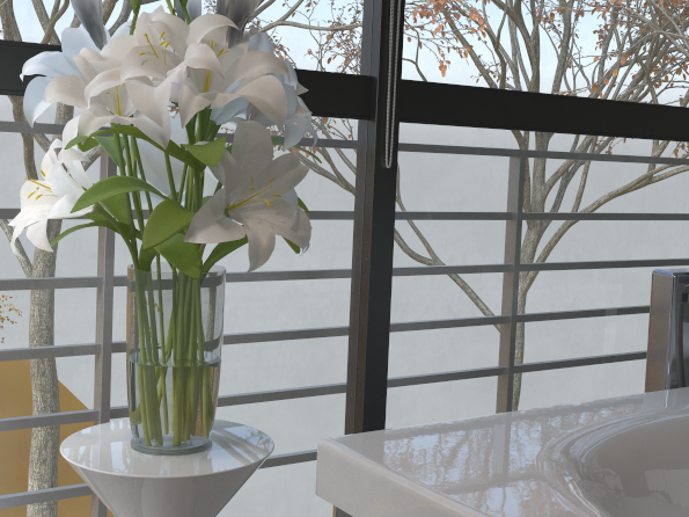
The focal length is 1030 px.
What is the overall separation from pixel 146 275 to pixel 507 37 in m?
2.62

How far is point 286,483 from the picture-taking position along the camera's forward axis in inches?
131

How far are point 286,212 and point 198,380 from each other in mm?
273

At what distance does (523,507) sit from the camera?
1.23 m

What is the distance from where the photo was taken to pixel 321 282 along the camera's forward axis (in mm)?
3488

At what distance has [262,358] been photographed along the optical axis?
3.37 m

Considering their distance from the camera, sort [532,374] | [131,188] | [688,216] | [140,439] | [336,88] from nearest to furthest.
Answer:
[131,188]
[140,439]
[336,88]
[532,374]
[688,216]

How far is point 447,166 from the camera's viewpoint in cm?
359

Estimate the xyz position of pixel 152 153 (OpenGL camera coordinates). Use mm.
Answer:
(-296, 162, -1596)

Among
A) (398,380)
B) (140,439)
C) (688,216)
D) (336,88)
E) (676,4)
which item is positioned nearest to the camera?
(140,439)

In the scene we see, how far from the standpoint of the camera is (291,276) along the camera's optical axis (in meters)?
5.14

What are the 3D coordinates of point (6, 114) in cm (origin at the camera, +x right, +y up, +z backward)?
(-109, 47, -336)

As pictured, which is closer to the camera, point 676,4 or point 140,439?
point 140,439

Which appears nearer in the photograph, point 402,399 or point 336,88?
point 336,88

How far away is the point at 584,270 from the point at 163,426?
2.55m

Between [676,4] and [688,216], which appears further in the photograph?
[676,4]

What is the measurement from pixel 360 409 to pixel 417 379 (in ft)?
9.07

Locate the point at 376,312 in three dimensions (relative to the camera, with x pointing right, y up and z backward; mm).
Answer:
(71, -116, -2230)

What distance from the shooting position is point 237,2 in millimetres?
1371

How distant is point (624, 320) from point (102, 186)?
2873 millimetres

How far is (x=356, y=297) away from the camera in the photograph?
4.89 metres

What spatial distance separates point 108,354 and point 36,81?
3584 mm

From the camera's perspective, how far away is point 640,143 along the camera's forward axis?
398 centimetres
